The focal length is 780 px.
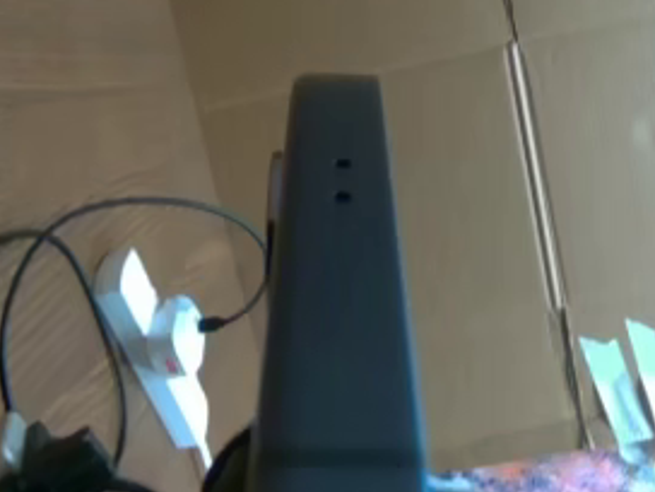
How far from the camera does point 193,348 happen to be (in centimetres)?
67.2

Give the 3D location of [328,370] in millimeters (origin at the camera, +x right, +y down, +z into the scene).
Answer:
(0, 12, 79)

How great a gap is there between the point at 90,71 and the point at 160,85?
0.700 feet

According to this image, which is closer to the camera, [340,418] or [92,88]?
[340,418]

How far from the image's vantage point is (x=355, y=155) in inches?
4.20

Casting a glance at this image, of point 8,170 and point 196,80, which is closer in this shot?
point 8,170

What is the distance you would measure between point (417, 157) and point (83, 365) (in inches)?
24.63

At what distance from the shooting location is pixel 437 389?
116.2 centimetres

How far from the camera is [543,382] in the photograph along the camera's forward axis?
1.15m

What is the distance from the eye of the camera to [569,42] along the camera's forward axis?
103.8cm

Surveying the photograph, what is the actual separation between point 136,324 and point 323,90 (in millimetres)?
551

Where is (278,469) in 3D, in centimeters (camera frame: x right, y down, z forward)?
(-0.4, 1.9, 7.0)

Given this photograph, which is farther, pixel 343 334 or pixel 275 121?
pixel 275 121

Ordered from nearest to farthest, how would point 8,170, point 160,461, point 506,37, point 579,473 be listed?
1. point 8,170
2. point 160,461
3. point 506,37
4. point 579,473

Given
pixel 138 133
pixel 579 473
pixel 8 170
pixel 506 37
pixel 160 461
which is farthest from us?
pixel 579 473

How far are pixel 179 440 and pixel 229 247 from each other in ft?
1.28

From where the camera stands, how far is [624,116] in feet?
3.46

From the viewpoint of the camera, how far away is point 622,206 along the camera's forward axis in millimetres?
1084

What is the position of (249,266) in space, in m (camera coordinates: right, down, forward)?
(-0.112, 0.028, 1.125)

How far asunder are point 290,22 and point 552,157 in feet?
1.33

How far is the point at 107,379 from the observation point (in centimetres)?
61.4

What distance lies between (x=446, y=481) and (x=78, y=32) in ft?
2.77

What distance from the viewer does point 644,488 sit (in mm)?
1189
